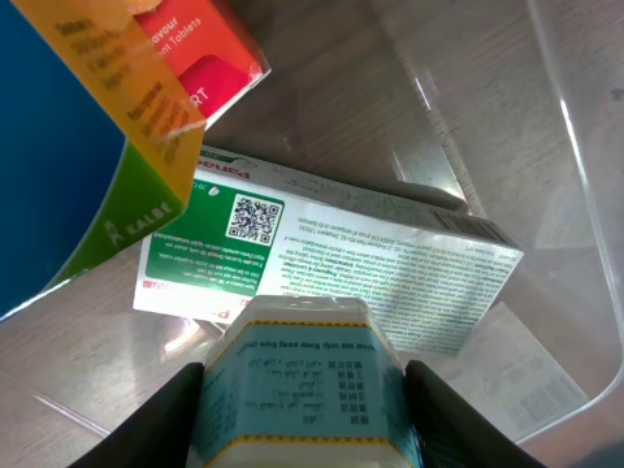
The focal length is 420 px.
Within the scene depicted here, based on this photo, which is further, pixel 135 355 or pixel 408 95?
pixel 135 355

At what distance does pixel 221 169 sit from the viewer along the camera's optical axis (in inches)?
4.78

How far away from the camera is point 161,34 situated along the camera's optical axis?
85 millimetres

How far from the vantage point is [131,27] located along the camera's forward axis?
7.6cm

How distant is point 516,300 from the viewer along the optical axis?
0.655ft

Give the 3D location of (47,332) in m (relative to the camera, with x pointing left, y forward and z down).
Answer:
(0.107, 0.169, 0.040)

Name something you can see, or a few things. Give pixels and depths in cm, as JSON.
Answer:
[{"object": "red box", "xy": [198, 59], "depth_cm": 8.9}]

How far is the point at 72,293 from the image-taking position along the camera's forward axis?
0.162m

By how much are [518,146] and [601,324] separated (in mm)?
123

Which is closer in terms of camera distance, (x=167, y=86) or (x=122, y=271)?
(x=167, y=86)

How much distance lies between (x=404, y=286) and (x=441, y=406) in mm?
66

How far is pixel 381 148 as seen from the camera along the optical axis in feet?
0.502

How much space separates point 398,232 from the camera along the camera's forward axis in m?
0.128

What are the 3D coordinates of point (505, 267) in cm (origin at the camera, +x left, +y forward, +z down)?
(-6.5, 14.1, 1.1)

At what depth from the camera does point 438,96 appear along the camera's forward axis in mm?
147

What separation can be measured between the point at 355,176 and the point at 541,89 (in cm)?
7.4

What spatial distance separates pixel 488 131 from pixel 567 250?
7.6 cm

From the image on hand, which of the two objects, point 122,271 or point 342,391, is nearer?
point 342,391
